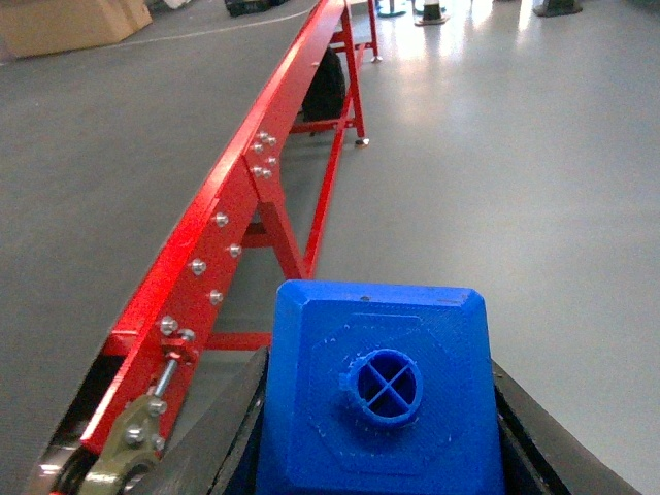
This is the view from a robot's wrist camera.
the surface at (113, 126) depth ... 81.9 cm.
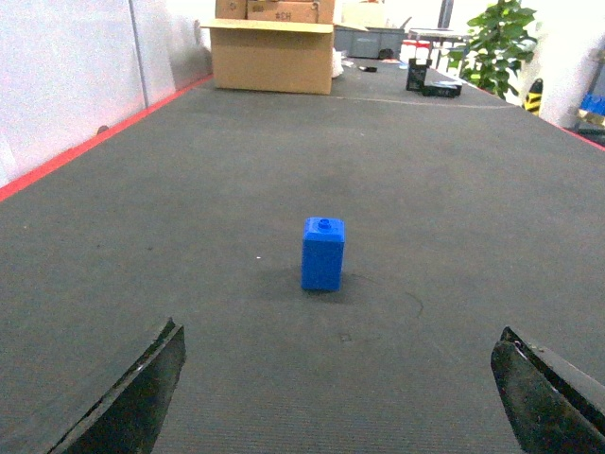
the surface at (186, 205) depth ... 62.5 cm.
